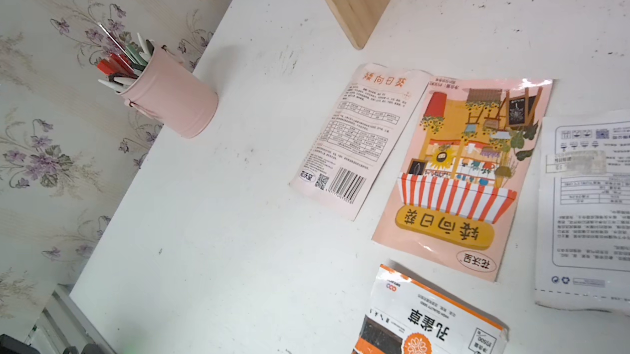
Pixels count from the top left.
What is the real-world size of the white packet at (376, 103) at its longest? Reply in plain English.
The longest visible dimension of the white packet at (376, 103) is 6.6 inches.
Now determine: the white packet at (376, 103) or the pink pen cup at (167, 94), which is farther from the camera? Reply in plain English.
Out of the white packet at (376, 103) and the pink pen cup at (167, 94), the one further from the camera is the pink pen cup.
